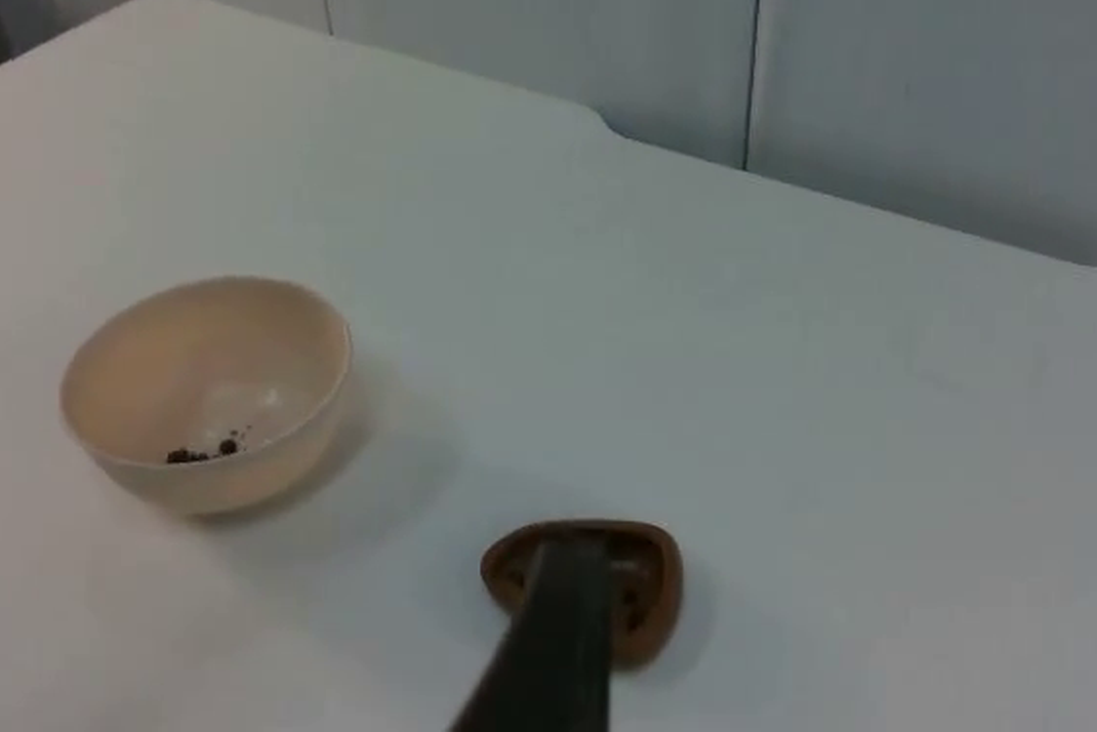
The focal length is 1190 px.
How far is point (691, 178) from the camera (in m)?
0.854
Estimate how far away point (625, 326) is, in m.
0.724
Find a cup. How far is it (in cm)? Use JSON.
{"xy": [650, 578], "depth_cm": 54.1}
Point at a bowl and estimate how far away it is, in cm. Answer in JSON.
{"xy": [207, 391], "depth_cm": 66.6}
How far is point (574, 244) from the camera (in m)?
0.794
